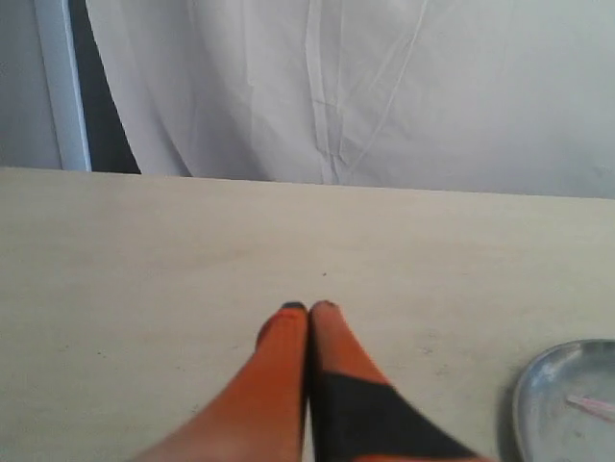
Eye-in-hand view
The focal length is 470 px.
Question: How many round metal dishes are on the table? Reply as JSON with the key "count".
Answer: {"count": 1}

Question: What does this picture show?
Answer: Orange and black gripper fingers reach over a light wooden table, with a grey metal dish holding a small pink item at the right and a white cloth hanging behind.

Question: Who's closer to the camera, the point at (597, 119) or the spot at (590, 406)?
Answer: the spot at (590, 406)

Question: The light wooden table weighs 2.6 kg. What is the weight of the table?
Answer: 2.6 kg

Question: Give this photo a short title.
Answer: Gripper over a wooden table

